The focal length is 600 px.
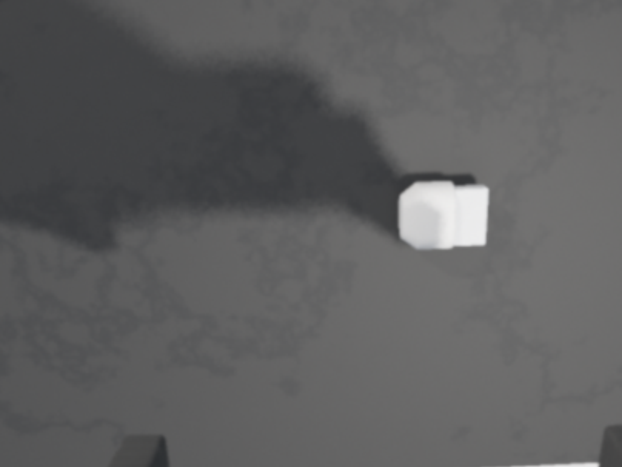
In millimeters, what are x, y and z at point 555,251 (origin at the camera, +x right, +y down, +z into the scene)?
(100, 8, 236)

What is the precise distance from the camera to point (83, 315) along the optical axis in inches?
9.76

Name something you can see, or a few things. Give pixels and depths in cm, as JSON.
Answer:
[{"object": "plug", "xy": [444, 215], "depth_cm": 21.7}]

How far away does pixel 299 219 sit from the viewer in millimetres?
233

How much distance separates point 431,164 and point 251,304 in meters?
0.091

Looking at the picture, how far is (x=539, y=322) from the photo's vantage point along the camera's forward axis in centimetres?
24.7

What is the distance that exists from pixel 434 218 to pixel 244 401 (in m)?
0.117

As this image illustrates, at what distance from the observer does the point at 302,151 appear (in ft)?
0.736

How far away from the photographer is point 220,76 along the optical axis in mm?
216

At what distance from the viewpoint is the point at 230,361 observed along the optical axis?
0.835 ft

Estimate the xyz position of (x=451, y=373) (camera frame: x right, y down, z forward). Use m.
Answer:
(0.062, 0.062, 0.256)

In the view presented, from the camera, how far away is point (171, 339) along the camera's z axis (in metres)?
0.251

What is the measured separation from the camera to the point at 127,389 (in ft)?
0.852
